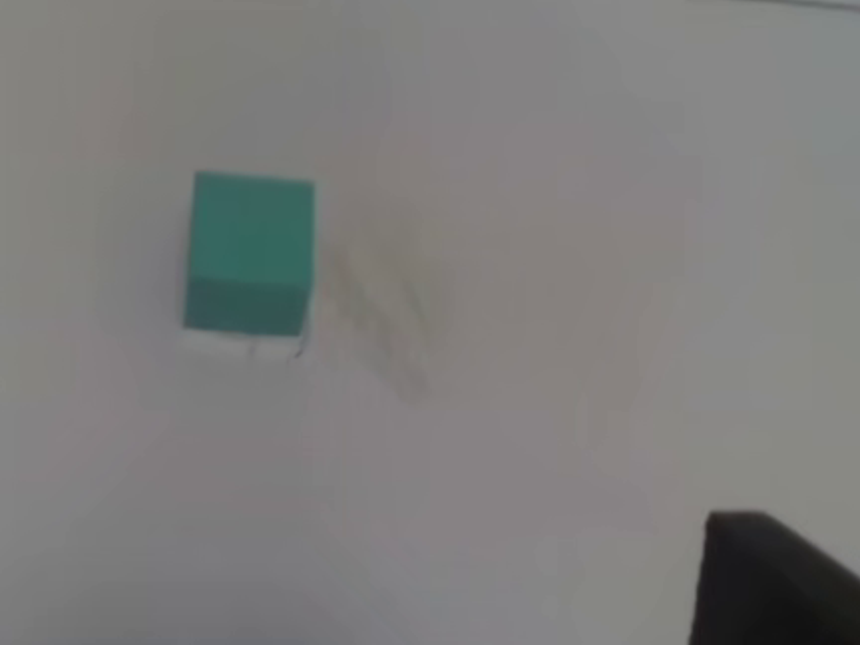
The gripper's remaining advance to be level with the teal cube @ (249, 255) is ten inches.
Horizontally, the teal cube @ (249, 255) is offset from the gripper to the left.
